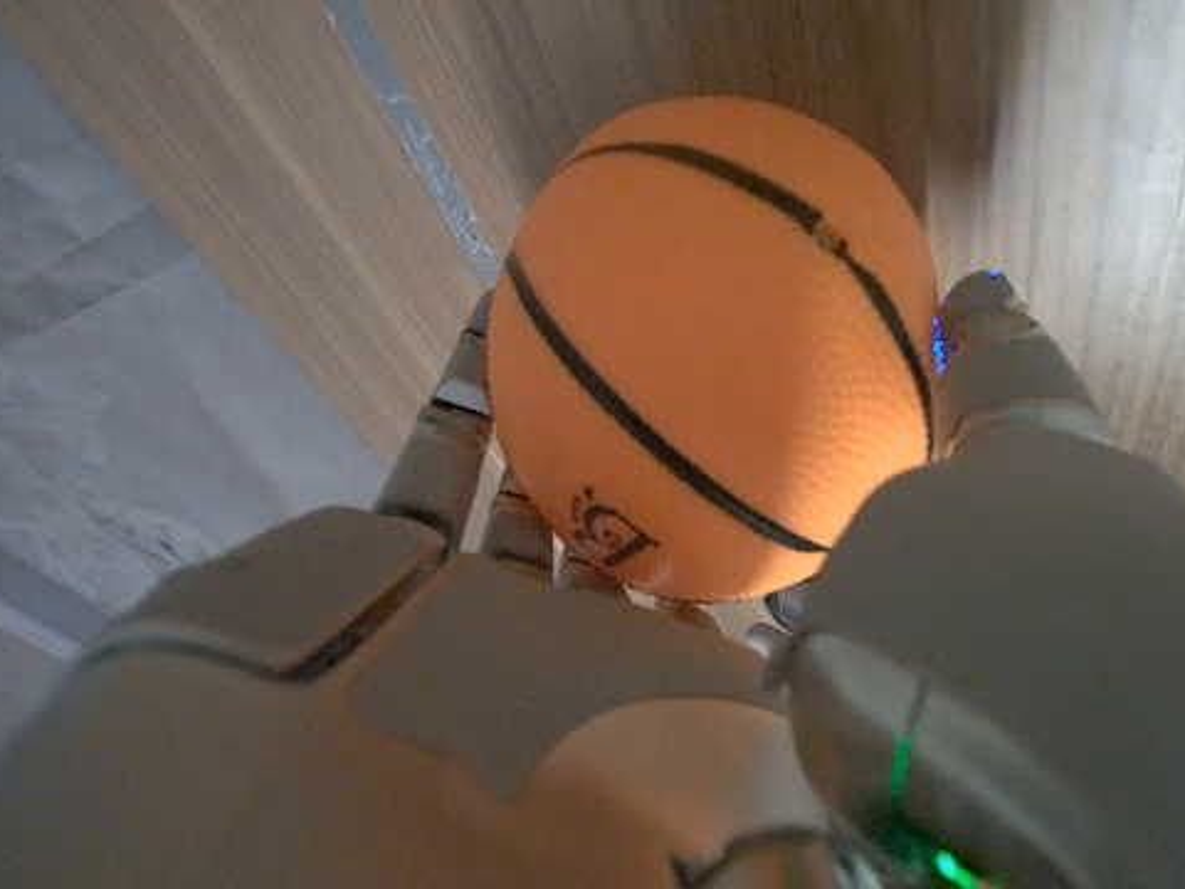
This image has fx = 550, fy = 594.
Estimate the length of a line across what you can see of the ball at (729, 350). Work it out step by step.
Real span ≈ 8.7 cm
Edge pixels: (492, 341), (929, 358)
Span in the image = √((929 - 492)² + (358 - 341)²) = 437 px
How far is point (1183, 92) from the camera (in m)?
0.113
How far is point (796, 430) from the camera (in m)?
0.098
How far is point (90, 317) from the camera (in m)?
0.328
